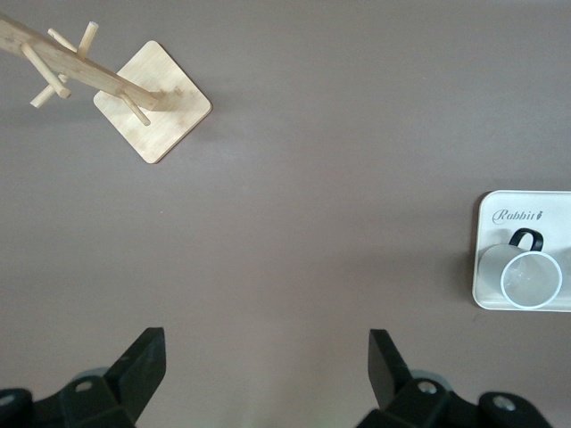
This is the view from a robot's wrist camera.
the spot at pixel (x=493, y=366) depth - 65.7 centimetres
the spot at pixel (x=10, y=141) ↔ the spot at pixel (x=24, y=260) distance - 23.2 centimetres
distance the spot at pixel (x=493, y=366) to the spot at pixel (x=445, y=183) - 36.6 centimetres
the spot at pixel (x=346, y=243) depth - 64.3 centimetres
